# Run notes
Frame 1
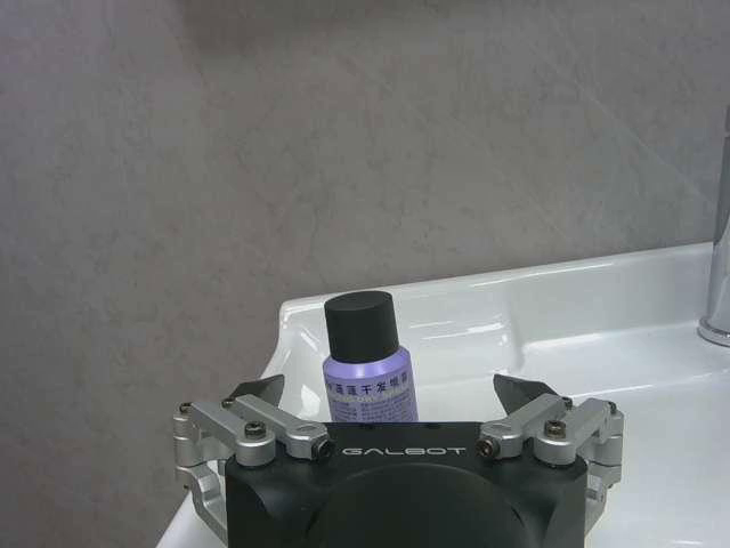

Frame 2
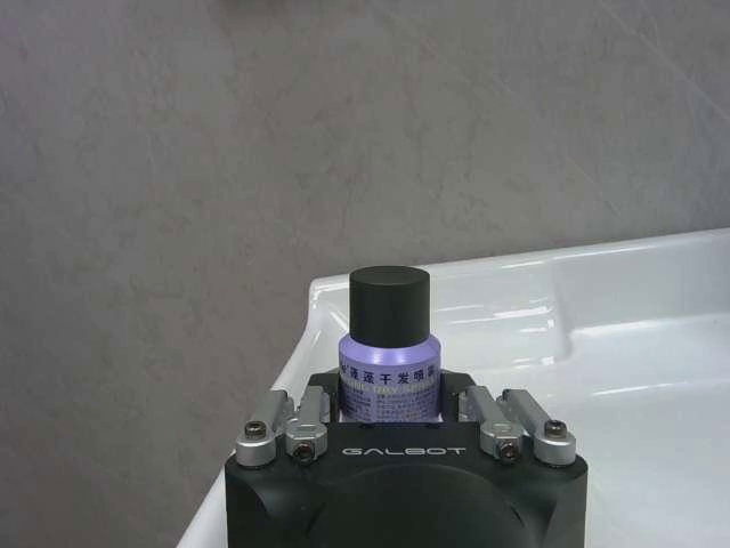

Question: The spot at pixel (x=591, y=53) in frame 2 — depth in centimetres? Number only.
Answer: 36.7

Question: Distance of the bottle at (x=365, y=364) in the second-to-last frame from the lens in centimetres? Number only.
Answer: 20.9

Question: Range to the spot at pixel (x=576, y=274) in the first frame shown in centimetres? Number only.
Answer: 41.9

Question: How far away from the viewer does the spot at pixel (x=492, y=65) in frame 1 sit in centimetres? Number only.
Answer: 40.7

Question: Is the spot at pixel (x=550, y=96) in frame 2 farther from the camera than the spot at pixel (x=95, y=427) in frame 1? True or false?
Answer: False.

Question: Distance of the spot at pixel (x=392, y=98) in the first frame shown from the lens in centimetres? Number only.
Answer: 41.9

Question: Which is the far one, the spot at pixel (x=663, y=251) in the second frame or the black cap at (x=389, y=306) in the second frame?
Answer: spot at pixel (x=663, y=251) in the second frame

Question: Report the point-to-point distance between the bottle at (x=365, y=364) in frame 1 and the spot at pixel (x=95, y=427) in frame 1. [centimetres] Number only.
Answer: 47.1

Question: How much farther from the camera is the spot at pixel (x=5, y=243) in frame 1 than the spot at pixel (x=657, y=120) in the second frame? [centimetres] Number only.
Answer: 10.4

